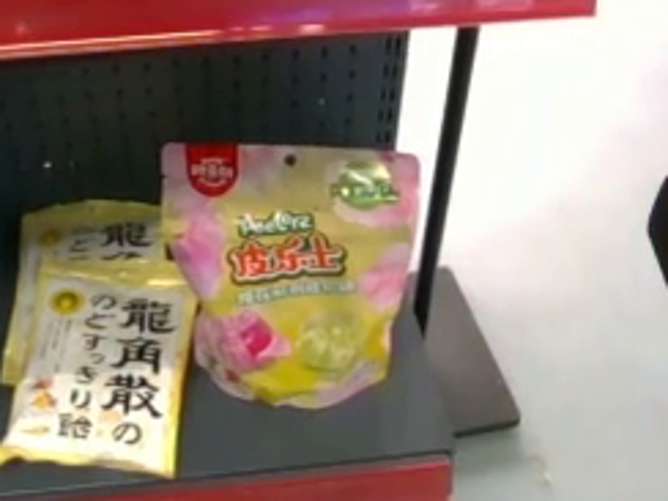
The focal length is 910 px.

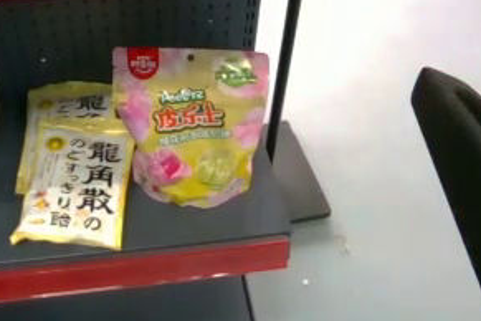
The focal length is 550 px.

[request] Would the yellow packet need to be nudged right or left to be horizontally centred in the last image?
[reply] right
